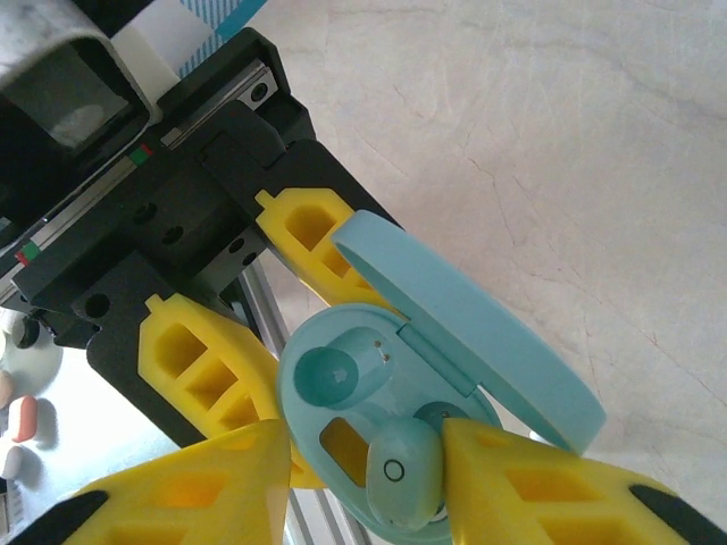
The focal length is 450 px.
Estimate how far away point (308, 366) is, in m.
0.11
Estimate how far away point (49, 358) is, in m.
0.63
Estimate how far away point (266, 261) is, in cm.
46.4
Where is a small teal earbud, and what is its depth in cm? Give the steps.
Pixel: (404, 464)
Opposite edges: (367, 474), (442, 474)
Size in pixels = 442 - 367 = 75 px
True size ≈ 1.4 cm
Distance from the camera = focal length · true size / size in pixels = 450 · 1.4 / 75 = 8.4 cm
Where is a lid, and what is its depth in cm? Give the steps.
Pixel: (491, 346)
Opposite edges: (344, 223), (588, 443)
Size in pixels = √((588 - 344)² + (443 - 223)²) = 329 px
True size ≈ 5.5 cm
Distance from the camera = focal length · true size / size in pixels = 450 · 5.5 / 329 = 7.5 cm
